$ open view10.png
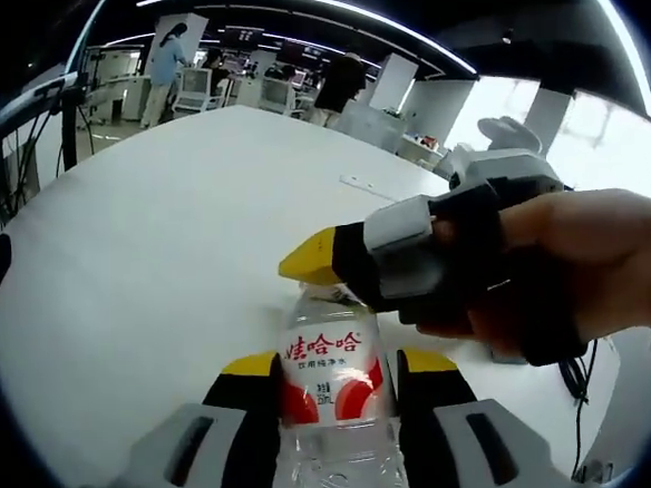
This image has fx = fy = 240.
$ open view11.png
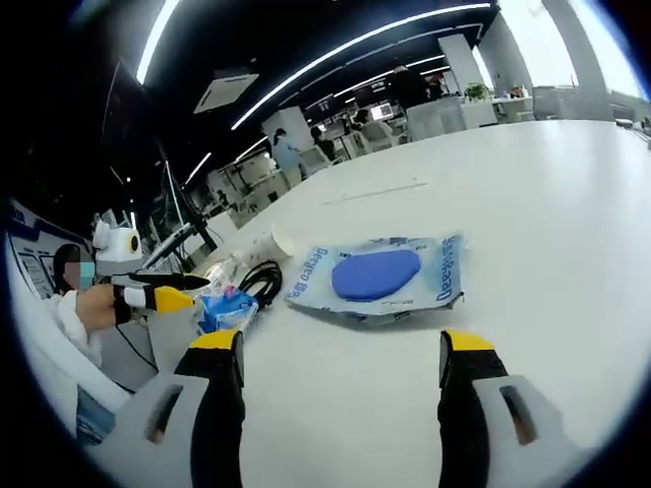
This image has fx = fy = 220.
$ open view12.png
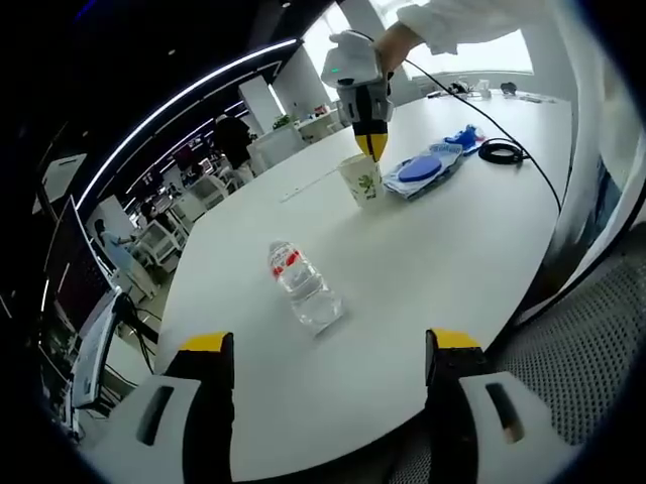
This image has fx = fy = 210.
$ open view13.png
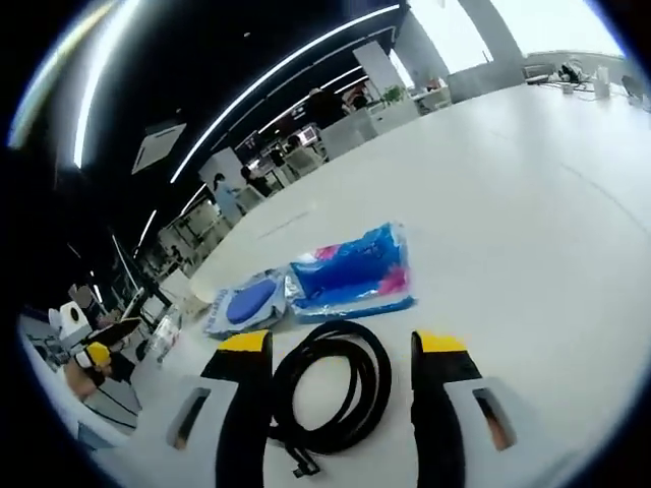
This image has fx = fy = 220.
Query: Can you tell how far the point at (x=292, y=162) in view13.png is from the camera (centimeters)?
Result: 292.8 cm.
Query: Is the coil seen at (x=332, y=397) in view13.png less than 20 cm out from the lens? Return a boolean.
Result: True
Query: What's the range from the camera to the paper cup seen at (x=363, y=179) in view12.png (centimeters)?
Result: 32.2 cm.
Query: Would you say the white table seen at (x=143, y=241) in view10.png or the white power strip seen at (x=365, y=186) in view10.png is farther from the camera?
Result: The white power strip.
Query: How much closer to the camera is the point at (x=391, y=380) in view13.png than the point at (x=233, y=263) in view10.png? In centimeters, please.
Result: 6.9 cm.
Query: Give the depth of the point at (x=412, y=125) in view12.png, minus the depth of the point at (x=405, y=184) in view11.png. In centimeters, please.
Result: 25.1 cm.
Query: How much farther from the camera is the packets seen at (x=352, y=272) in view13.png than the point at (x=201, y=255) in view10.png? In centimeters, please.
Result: 2.9 cm.
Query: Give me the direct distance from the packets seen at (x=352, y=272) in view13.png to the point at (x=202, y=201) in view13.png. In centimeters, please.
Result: 584.5 cm.
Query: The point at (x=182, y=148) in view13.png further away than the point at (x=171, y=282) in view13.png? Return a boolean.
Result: True
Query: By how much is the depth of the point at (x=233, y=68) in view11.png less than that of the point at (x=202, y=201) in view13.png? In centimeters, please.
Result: 255.1 cm.
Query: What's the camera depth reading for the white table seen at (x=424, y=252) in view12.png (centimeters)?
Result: 25.0 cm.
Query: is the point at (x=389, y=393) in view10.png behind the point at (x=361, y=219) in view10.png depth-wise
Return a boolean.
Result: False
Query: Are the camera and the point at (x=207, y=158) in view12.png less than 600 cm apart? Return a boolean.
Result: True
